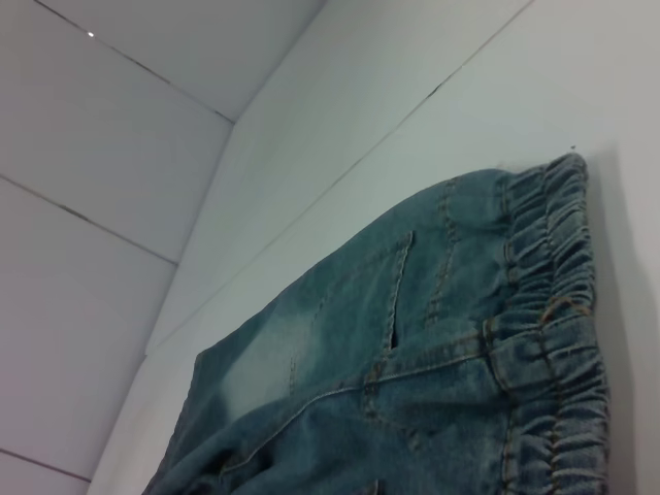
Comparing how far the gathered waistband at column 546, row 330 and point column 66, row 35 are from the camera, the nearer is the gathered waistband at column 546, row 330.
The range from the camera to the white table at column 433, row 125 is 49 cm.
The depth of point column 196, row 107 exceeds that of point column 38, row 353 by 36 cm.
